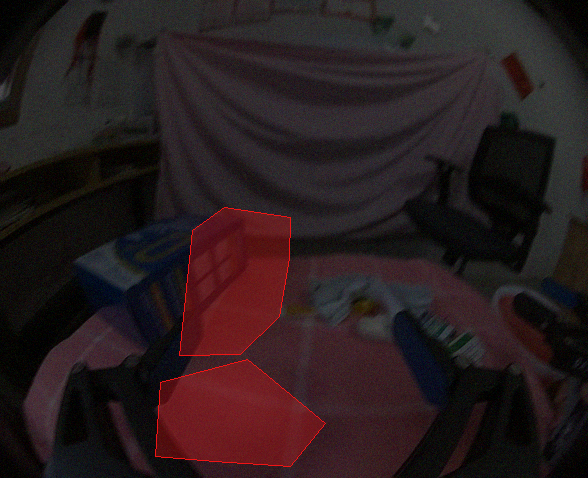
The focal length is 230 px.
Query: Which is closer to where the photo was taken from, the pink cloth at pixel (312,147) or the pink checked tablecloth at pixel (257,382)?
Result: the pink checked tablecloth
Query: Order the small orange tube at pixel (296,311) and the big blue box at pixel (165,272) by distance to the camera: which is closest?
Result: the big blue box
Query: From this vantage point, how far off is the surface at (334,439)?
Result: 114 mm
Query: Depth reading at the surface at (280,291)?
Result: 279 mm
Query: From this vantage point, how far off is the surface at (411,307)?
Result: 227 mm
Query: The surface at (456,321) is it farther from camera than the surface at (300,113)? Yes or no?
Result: no
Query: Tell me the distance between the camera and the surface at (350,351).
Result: 195 mm
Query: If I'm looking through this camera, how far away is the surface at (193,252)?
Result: 200 mm
